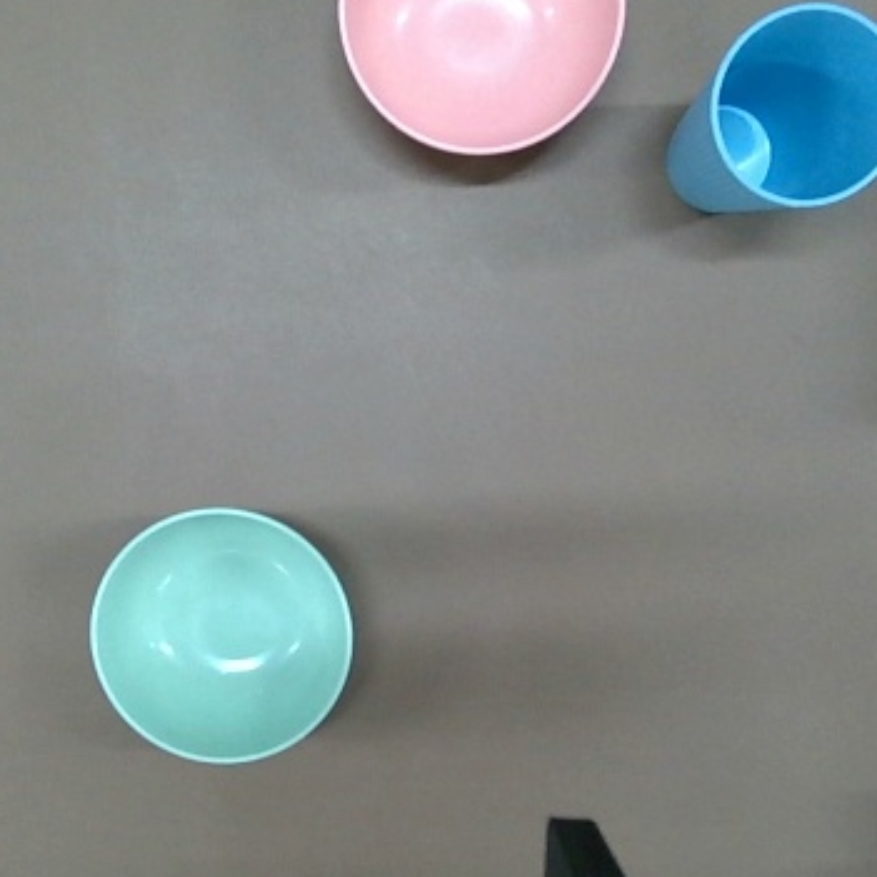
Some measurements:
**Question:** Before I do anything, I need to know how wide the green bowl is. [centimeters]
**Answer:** 13.5

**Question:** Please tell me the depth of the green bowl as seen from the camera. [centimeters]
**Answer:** 54.1

